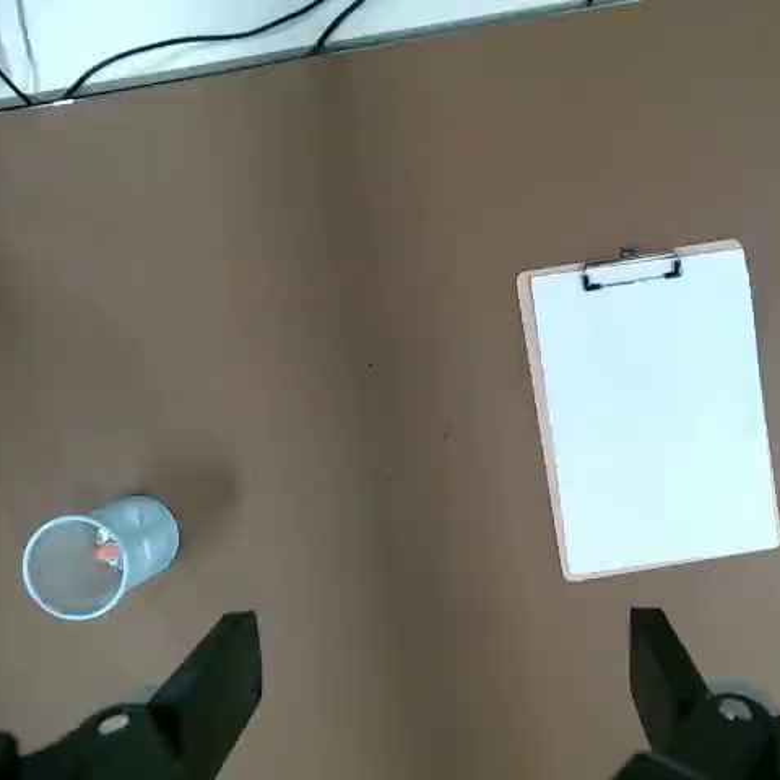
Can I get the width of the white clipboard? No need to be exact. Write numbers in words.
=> Twenty-three centimetres.
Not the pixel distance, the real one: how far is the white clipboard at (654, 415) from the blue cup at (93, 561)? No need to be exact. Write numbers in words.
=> Fifty-five centimetres.
